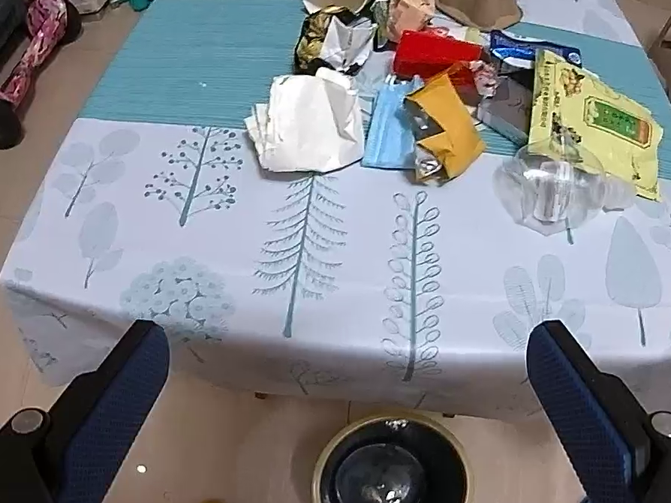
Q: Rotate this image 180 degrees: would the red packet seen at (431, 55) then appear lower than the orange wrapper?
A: yes
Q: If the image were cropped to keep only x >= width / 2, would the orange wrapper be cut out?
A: no
